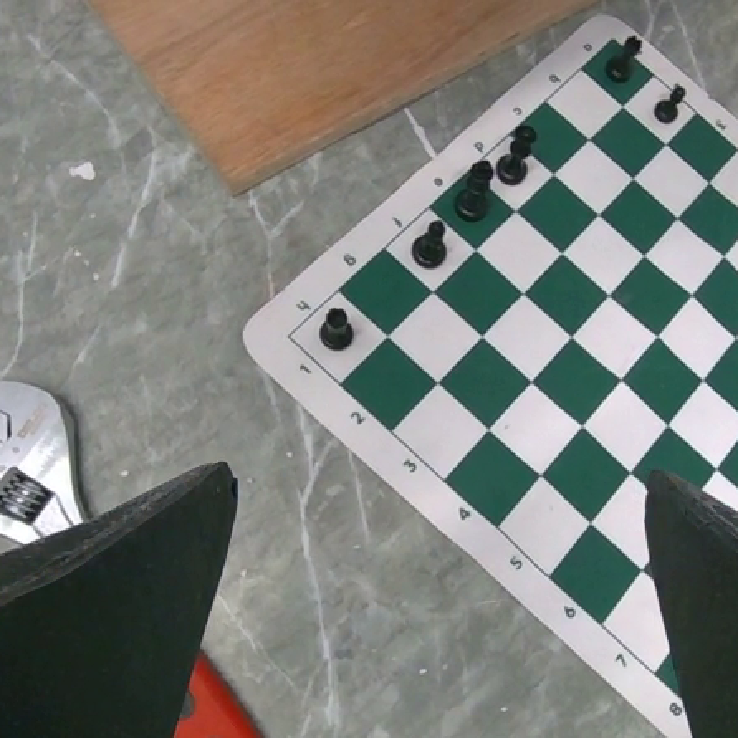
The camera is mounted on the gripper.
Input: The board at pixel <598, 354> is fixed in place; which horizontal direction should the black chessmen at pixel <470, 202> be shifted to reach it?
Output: right
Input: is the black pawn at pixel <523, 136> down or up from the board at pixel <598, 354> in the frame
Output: up
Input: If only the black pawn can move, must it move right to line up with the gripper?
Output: No.
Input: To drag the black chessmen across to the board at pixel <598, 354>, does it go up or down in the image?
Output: down
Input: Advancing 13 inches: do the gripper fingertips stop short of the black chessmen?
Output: No.
